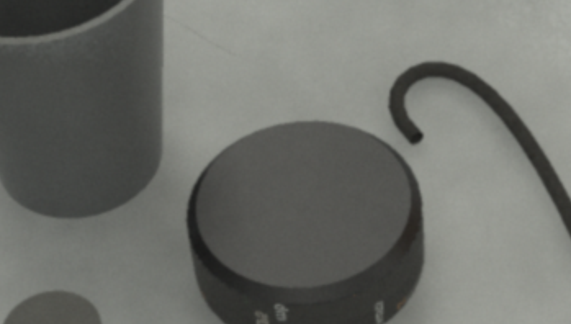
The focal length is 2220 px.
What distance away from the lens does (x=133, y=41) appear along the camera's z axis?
779 mm

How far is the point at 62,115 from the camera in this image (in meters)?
0.789

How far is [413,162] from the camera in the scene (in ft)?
2.789

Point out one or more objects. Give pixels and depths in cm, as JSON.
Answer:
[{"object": "can", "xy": [306, 234], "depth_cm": 78.6}]

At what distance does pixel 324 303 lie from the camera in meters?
0.772

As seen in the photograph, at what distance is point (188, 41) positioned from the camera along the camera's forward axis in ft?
2.957
